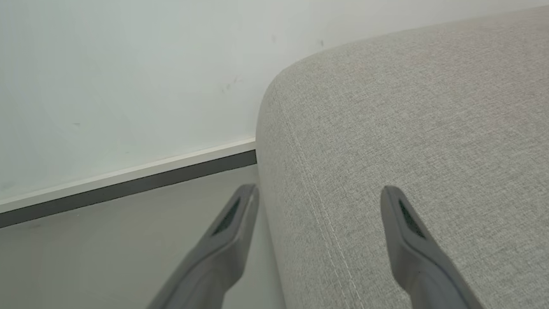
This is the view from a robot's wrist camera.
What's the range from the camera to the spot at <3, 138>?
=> Around 62 cm
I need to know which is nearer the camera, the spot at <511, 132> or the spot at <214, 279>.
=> The spot at <214, 279>
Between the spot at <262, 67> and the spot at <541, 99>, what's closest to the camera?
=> The spot at <541, 99>
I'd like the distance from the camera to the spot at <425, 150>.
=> Around 20 cm
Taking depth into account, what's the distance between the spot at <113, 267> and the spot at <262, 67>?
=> Around 47 cm
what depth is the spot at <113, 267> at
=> Around 60 cm
